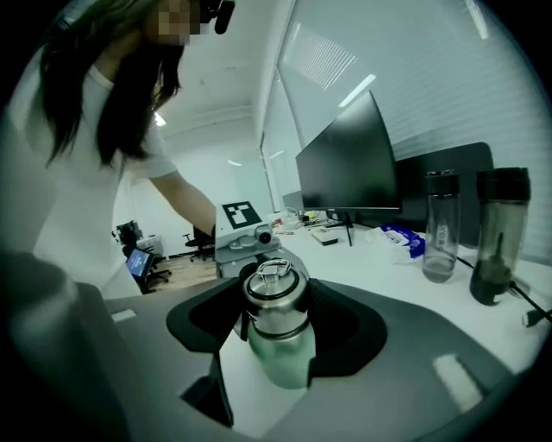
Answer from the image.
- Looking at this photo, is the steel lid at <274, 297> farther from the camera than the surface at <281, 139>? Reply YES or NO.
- NO
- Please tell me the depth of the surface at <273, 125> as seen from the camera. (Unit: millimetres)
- Looks like 1581 millimetres.
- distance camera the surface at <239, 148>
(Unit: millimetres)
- I'd say 2993 millimetres.
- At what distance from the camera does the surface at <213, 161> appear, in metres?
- The camera is 2.937 metres from the surface at <213, 161>.
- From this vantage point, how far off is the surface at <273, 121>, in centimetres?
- 153.3 centimetres, roughly.
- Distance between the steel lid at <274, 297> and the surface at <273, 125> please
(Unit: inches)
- 77.9 inches or so.
